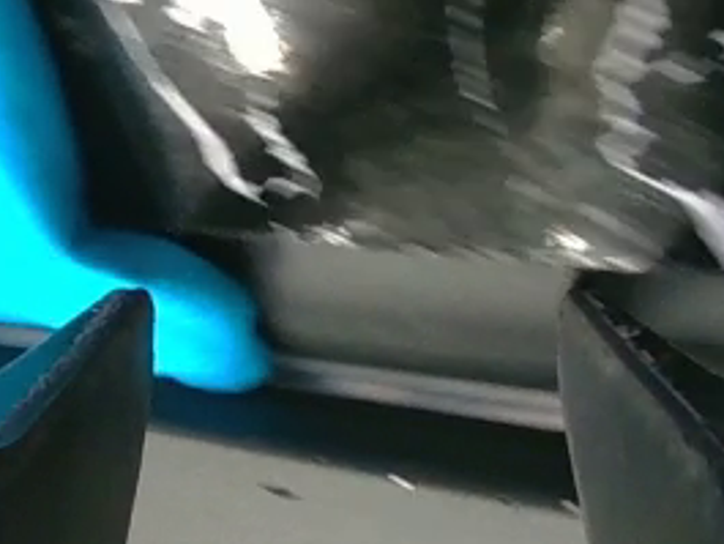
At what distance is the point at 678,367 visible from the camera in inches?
4.41

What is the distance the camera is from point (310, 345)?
16.7cm

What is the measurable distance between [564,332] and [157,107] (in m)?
0.061

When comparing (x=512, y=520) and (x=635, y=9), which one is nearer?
(x=635, y=9)

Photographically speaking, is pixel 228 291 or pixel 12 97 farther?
pixel 228 291

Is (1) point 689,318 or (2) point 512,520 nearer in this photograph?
(1) point 689,318

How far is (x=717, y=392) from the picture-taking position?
0.345ft

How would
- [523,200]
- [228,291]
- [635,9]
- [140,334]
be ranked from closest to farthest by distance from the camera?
1. [635,9]
2. [523,200]
3. [140,334]
4. [228,291]

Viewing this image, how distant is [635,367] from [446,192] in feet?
0.094

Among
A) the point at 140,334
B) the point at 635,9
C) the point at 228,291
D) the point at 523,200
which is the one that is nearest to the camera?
the point at 635,9

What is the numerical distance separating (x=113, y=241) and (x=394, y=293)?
0.041 m

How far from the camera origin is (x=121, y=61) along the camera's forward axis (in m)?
0.132

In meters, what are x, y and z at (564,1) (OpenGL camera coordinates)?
(0.020, 0.026, -0.102)

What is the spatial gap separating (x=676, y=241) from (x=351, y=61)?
0.040 m

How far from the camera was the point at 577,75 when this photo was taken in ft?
0.348

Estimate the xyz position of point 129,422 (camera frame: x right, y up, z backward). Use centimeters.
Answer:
(-2.9, -1.8, -13.6)

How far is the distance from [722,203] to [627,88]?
16 millimetres

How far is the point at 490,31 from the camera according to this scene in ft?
0.352

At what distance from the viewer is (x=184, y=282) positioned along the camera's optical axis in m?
0.160

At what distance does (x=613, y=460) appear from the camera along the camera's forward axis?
12.1 centimetres

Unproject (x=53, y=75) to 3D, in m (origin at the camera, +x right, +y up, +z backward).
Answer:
(-0.040, 0.026, -0.138)

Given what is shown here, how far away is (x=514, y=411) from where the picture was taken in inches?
6.16

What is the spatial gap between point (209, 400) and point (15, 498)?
0.089 m
